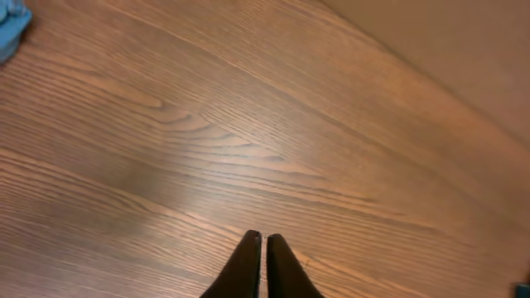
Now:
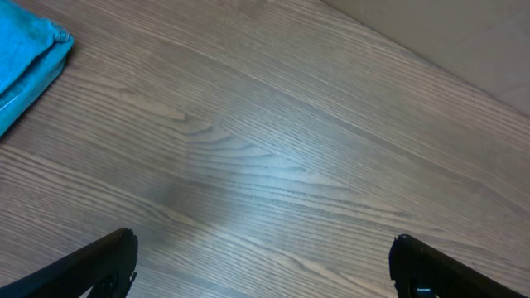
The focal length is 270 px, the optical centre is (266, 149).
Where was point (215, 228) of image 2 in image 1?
[194, 218]
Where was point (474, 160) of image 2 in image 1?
[434, 150]
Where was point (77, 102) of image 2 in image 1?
[37, 84]
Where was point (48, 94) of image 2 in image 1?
[1, 75]
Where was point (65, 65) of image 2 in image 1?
[21, 42]
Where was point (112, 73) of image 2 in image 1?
[78, 53]
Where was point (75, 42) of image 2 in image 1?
[33, 17]
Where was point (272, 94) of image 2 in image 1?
[252, 83]
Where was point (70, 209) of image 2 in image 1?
[34, 203]
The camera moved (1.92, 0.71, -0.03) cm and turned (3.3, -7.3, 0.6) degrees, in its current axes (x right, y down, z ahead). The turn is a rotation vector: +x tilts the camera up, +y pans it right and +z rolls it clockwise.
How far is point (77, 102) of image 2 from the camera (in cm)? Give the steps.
In image 1: (37, 84)
Lens distortion: small
Without the rotation = (37, 84) rotated by (-3.3, 7.3, -0.6) degrees = (92, 107)
Parallax in x = 92 − 77 = 15 px
Pixels from centre = 92 − 266 = -174 px
Depth = (focal length × move right − pixels from centre × move ahead) / parallax = (270 × 1.92 − (-174) × (-0.03)) / 15 = (518.4 − 5.22) / 15 = 513.18 / 15 = 34.2 cm
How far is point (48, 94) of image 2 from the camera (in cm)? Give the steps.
In image 1: (1, 75)
Lens distortion: small
Without the rotation = (1, 75) rotated by (-3.3, 7.3, -0.6) degrees = (63, 101)
Parallax in x = 63 − 48 = 15 px
Pixels from centre = 63 − 266 = -203 px
Depth = (focal length × move right − pixels from centre × move ahead) / parallax = (270 × 1.92 − (-203) × (-0.03)) / 15 = (518.4 − 6.09) / 15 = 512.31 / 15 = 34.2 cm
